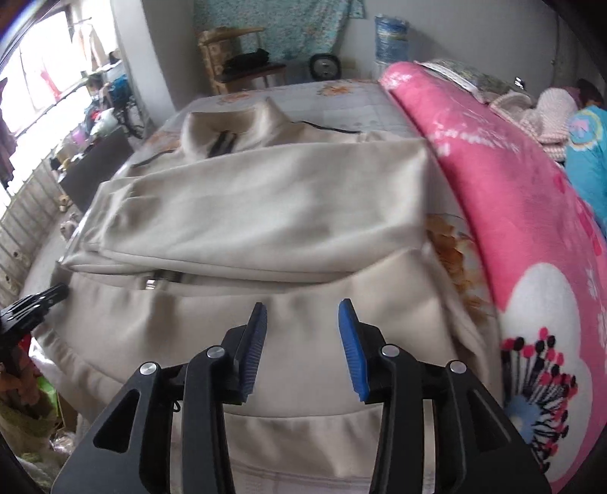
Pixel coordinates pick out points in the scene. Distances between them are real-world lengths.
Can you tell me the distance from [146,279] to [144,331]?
0.203 feet

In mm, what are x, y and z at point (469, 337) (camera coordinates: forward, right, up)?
(109, 103, -52)

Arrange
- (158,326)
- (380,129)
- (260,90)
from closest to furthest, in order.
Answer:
(158,326), (380,129), (260,90)

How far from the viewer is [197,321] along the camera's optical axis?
0.16 metres

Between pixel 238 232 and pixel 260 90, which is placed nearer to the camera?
pixel 238 232

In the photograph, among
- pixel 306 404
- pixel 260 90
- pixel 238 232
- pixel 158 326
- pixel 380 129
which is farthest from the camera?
pixel 260 90

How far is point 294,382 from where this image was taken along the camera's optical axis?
0.13m

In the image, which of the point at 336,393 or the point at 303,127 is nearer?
the point at 336,393

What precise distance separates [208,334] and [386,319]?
12.4 centimetres

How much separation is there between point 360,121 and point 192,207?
0.924 feet

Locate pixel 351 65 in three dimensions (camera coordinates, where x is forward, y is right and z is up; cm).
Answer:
(138.9, 40.3, 148.0)

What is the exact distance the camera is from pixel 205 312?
0.16m

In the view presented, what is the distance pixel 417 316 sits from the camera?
127mm

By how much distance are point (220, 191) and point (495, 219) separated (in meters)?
0.29

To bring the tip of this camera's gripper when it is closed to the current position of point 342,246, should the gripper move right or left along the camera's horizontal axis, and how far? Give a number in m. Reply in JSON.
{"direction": "right", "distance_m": 0.027}

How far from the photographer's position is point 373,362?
0.241 ft

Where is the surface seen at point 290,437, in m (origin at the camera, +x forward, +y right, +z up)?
(0.109, -0.007, -0.113)

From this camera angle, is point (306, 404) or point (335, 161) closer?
point (306, 404)

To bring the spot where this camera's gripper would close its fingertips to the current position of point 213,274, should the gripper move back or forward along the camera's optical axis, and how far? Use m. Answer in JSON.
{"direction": "forward", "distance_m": 0.044}

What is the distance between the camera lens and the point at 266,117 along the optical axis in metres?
0.29

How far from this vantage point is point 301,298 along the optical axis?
15.8 cm

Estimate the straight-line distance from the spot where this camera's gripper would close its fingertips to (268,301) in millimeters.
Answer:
41

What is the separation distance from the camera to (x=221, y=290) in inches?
6.83

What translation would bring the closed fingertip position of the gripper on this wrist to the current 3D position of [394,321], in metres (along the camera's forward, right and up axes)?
(0.005, 0.057, -0.008)

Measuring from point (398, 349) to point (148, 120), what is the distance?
2102mm

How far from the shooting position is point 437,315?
119 mm

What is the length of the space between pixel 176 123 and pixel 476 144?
0.63 m
